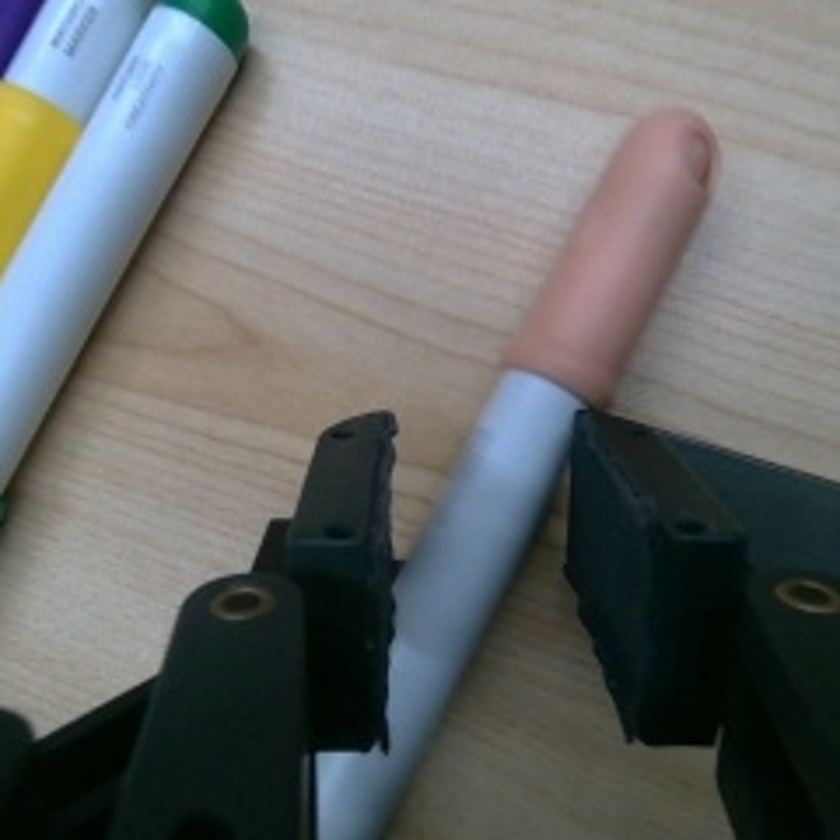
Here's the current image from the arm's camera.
Query: how long is the thing, the peach cap
(Unit: mm)
Result: 47
Query: Planning a pinch grasp on the peach cap: how wide is it, in mm?
Result: 16
Query: What's the depth of the peach cap in this frame, in mm?
Result: 114
